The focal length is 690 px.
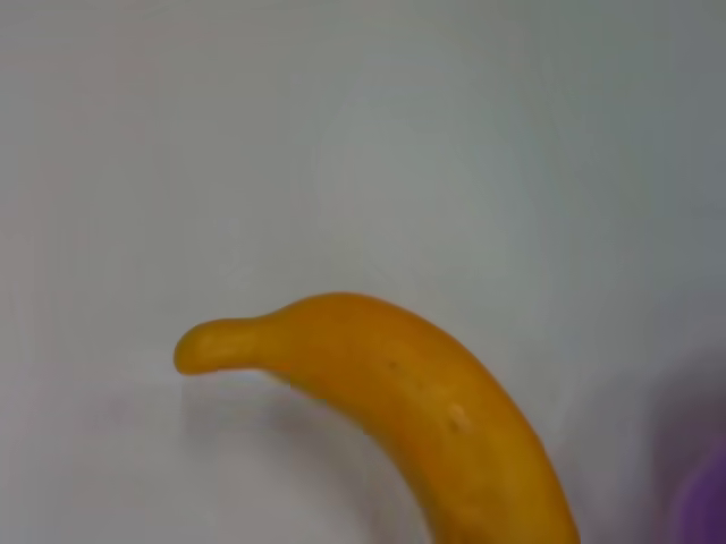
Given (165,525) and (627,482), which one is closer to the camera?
(165,525)

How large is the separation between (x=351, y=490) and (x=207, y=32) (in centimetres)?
24.6

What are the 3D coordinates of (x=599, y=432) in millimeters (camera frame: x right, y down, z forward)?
(101, 65, 288)

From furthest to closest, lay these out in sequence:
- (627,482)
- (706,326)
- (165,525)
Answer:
(706,326)
(627,482)
(165,525)

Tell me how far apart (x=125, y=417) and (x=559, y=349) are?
0.183 m

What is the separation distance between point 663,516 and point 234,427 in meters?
0.172

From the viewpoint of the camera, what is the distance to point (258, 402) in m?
0.272

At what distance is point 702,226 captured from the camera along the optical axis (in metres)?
0.352

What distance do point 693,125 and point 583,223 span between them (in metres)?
0.104

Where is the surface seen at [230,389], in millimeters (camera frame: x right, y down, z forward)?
(-49, 45, 273)

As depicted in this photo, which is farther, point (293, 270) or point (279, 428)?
point (293, 270)

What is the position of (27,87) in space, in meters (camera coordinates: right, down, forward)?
(-0.157, -0.090, 0.335)

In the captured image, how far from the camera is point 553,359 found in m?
0.301

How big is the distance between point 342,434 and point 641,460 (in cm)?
12.4

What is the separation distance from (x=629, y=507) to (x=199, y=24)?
1.012 feet

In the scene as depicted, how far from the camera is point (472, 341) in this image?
299 millimetres

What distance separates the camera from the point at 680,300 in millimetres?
327

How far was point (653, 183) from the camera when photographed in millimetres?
360

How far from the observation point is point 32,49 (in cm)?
34.7

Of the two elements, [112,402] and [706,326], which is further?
[706,326]

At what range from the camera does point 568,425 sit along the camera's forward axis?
0.943 ft

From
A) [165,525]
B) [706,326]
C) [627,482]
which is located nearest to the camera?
[165,525]

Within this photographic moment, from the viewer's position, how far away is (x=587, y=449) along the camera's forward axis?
0.284 metres
